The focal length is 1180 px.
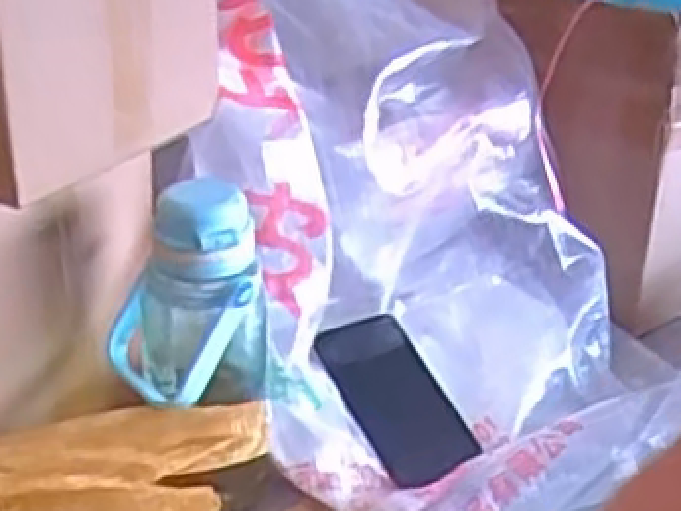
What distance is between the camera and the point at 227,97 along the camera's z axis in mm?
897

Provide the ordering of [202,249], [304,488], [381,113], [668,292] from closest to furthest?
[202,249], [304,488], [381,113], [668,292]

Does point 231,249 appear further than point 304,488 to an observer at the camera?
No

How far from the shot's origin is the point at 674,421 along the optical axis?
3.043 feet

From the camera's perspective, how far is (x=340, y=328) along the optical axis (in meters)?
1.005

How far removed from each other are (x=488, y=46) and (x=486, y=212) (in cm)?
15.2

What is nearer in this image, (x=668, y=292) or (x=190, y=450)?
(x=190, y=450)

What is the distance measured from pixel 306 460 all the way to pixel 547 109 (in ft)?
1.260

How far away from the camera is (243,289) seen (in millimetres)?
809

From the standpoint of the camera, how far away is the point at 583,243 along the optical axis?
1.074 metres

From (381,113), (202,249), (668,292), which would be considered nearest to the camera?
(202,249)

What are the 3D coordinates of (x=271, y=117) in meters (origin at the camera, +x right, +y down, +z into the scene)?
(-0.053, -0.107, 0.923)

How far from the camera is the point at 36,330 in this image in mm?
857

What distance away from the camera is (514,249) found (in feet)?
3.421

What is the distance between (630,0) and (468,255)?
0.890ft

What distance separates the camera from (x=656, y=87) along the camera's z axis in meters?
1.046

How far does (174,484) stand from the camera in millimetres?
812

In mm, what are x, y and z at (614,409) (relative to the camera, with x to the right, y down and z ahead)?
(219, 123, 935)

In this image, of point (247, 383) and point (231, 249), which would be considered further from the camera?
point (247, 383)

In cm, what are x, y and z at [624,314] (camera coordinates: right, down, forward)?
(27.4, 5.7, 112.8)

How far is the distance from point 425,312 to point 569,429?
7.23 inches

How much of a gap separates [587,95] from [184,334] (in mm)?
427

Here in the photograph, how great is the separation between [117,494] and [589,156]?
1.727 feet
